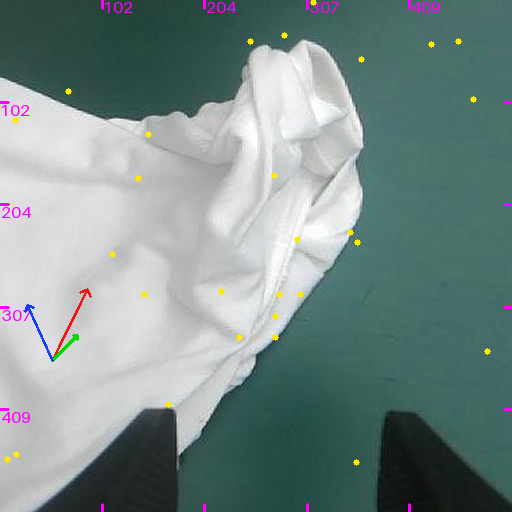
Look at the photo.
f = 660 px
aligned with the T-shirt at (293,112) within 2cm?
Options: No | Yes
No
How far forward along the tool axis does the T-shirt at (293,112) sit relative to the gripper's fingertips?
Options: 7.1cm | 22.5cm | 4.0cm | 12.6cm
22.5cm
